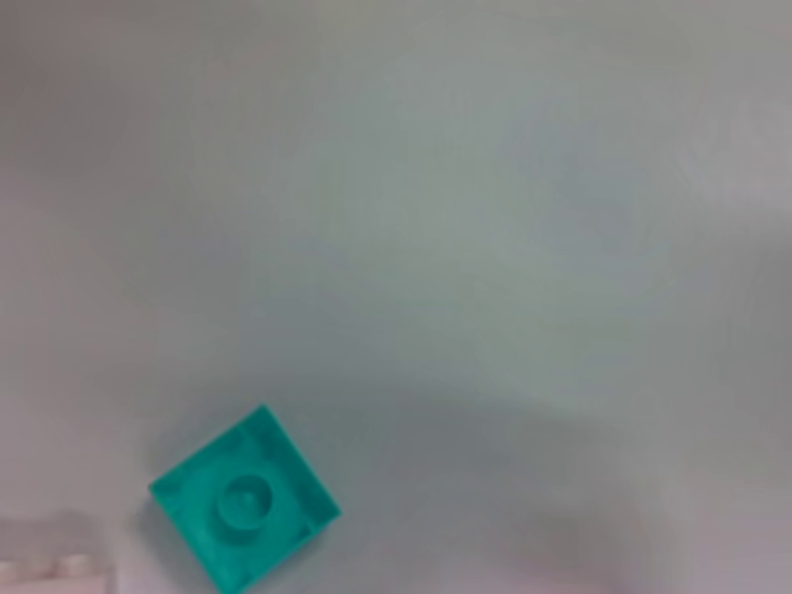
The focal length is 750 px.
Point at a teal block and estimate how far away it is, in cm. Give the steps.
Pixel: (245, 501)
Endpoints: (188, 542), (304, 461)
Size in pixels = sqrt((304 - 188)^2 + (542 - 461)^2) = 141 px
Real size: about 3.1 cm
Depth = focal length * real size / size in pixels = 750 * 3.1 / 141 = 16.5 cm
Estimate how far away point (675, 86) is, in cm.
23.0
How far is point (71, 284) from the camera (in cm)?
18.8
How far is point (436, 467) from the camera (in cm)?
19.2
